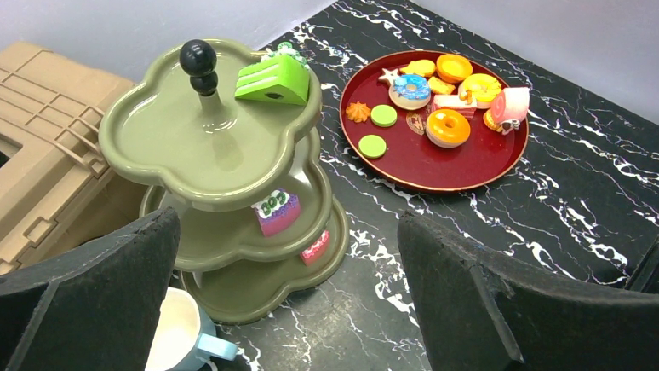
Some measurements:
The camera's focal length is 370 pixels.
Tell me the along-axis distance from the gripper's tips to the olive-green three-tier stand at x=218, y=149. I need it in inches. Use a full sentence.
Only counting the approach direction, the olive-green three-tier stand at x=218, y=149 is forward of the fingertip plane by 5.5 inches.
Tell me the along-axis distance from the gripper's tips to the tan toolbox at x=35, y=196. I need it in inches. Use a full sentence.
Only counting the approach direction, the tan toolbox at x=35, y=196 is forward of the fingertip plane by 5.2 inches.
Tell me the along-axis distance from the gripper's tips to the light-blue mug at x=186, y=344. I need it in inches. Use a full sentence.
Only counting the approach direction, the light-blue mug at x=186, y=344 is forward of the fingertip plane by 0.8 inches.
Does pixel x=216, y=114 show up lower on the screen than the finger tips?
No.
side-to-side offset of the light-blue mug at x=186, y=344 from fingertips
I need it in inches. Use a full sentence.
The left-right offset of the light-blue mug at x=186, y=344 with respect to the end effector is 4.1 inches left.
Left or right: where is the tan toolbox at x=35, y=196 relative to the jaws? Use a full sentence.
Horizontally, the tan toolbox at x=35, y=196 is offset from the gripper to the left.
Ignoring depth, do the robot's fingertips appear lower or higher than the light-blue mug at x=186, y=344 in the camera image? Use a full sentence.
In the camera image, the robot's fingertips appear higher than the light-blue mug at x=186, y=344.
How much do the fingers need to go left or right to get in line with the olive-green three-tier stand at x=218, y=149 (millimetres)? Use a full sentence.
The left/right displacement of the olive-green three-tier stand at x=218, y=149 relative to the tool tip is 63 millimetres left.
